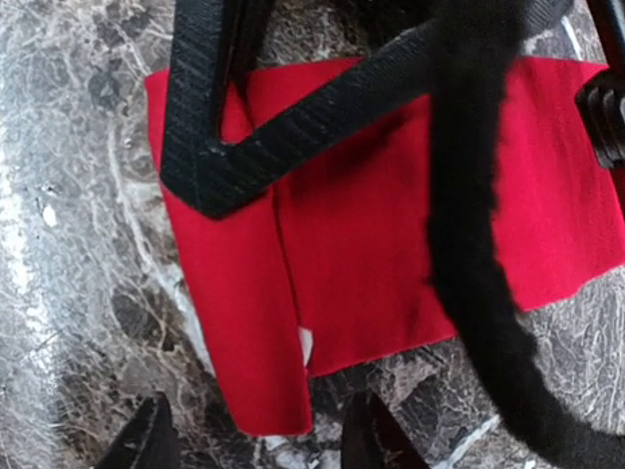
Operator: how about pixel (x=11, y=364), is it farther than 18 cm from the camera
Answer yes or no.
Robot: No.
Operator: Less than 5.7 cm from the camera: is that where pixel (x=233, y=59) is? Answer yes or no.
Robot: No.
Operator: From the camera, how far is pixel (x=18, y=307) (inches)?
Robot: 3.7
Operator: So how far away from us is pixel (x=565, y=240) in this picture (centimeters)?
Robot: 13.8
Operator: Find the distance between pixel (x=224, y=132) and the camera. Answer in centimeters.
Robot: 8.8
